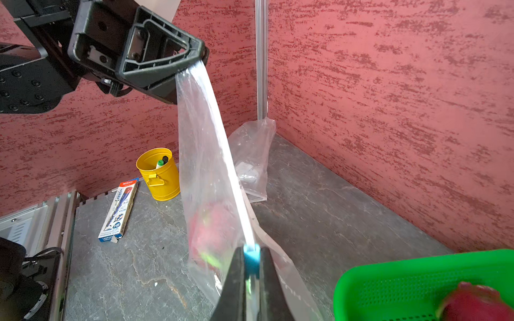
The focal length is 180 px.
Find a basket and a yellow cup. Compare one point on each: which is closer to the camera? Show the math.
Basket: pixel (391, 291), depth ~ 30.6 cm
Yellow cup: pixel (161, 178), depth ~ 48.3 cm
Depths: 30.6 < 48.3
Closer: basket
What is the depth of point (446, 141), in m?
0.35
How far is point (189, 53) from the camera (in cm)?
15.6
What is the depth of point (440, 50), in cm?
31.2
